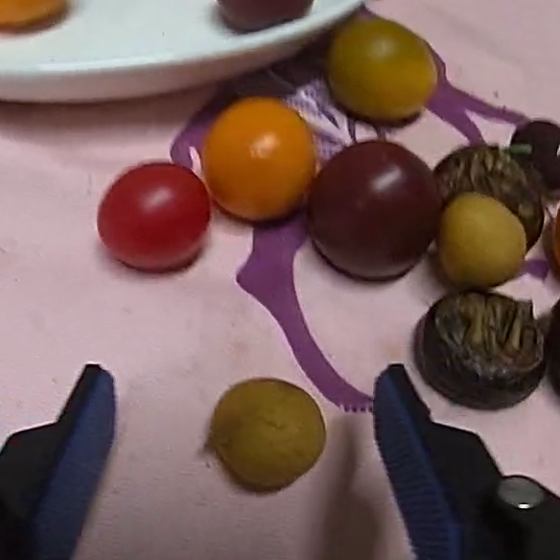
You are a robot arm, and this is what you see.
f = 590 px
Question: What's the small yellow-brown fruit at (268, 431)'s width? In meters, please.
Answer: Side to side, the width of the small yellow-brown fruit at (268, 431) is about 0.026 m.

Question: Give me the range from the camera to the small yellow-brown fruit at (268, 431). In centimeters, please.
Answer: The distance from the camera to the small yellow-brown fruit at (268, 431) is 11.9 cm.

